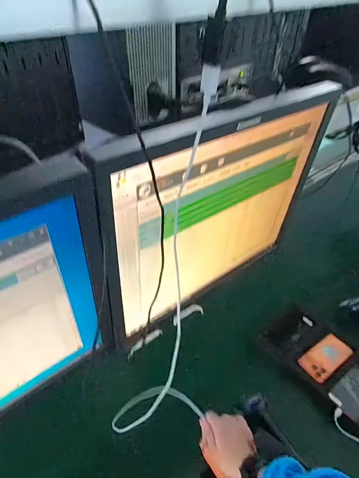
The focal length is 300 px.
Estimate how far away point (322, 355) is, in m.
0.864
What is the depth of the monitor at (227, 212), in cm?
43.5
